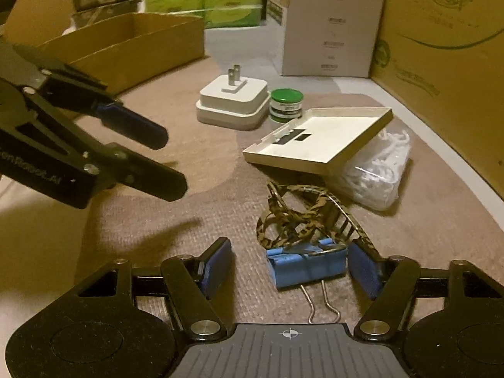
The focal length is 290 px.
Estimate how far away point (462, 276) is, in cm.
7.4
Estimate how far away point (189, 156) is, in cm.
22.4
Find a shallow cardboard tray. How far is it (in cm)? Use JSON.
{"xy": [336, 133], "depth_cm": 20.9}
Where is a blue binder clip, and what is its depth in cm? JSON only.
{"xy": [304, 262], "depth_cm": 14.4}
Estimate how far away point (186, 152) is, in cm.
22.7
